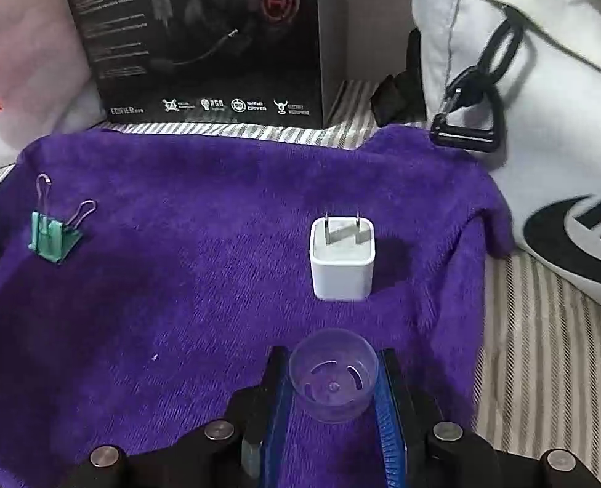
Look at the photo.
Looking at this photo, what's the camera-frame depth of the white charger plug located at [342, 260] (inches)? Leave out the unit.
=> 6.1
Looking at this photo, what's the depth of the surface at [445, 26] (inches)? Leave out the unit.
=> 5.6
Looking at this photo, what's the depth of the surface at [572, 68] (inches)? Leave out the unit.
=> 4.2
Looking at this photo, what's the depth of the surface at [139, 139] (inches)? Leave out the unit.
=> 8.9
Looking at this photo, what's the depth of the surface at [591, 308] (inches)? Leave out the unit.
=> 6.1
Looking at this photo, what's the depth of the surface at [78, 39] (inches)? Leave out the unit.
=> 10.2
